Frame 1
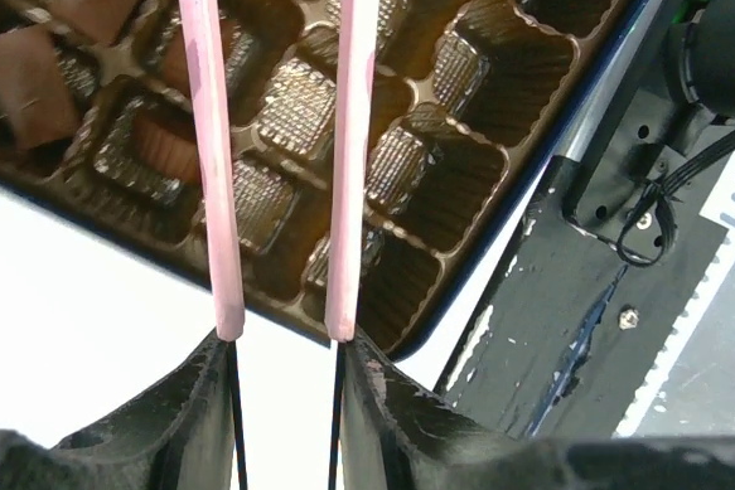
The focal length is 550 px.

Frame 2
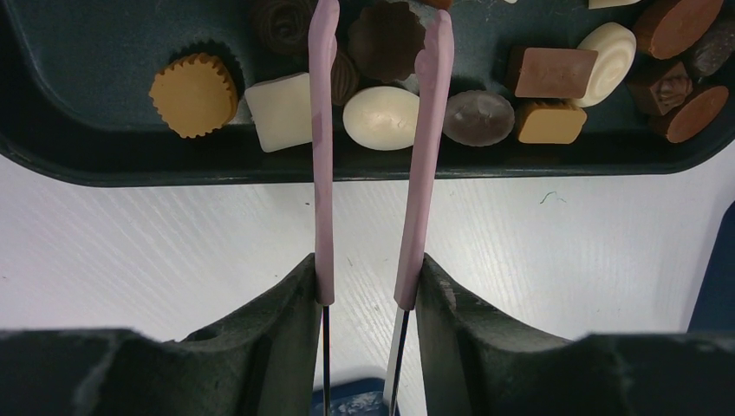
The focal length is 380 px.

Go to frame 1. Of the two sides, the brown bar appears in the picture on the left.
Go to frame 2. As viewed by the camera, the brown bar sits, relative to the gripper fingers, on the right.
